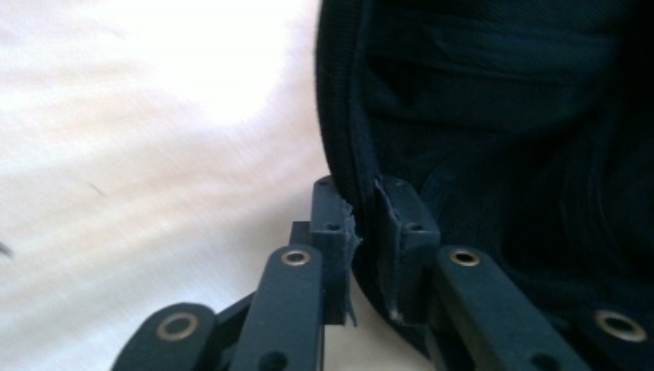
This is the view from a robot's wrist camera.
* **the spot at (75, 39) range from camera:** 166 mm
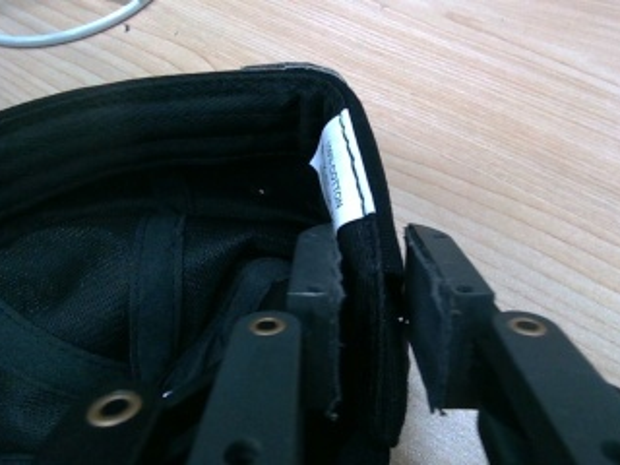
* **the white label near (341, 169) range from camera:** 105 mm
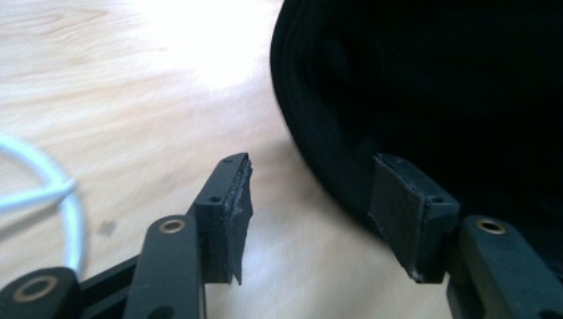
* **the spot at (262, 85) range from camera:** 185 mm
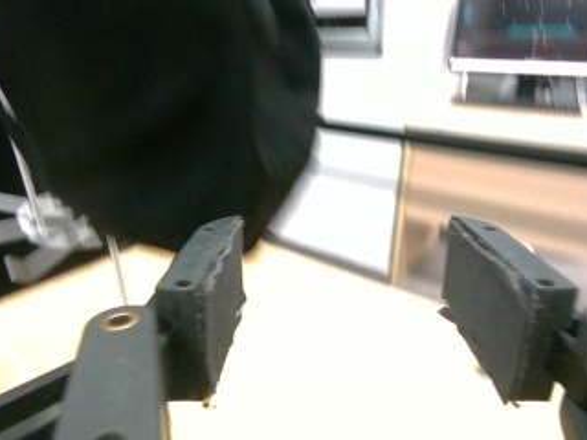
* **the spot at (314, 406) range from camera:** 372 mm
